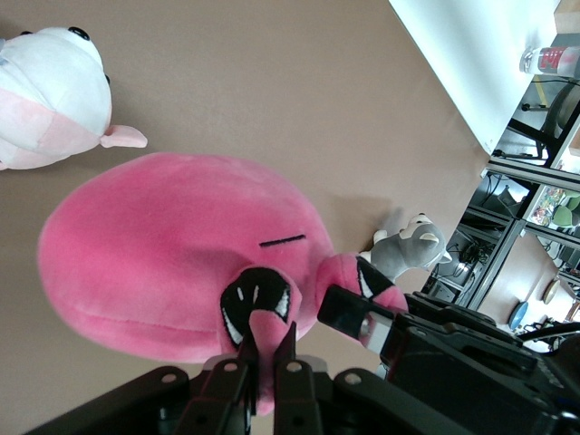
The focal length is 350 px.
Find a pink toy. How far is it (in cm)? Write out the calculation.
Location: (176, 253)
Endpoints: (136, 354), (298, 190)
Size in pixels = √((298 − 136)² + (354 − 190)²) = 231 px
Real size ≈ 12.9 cm
Depth = focal length × real size / size in pixels = 350 × 12.9 / 231 = 19.5 cm
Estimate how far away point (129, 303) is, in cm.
18.1
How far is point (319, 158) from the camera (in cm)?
68.7
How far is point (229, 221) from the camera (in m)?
0.20
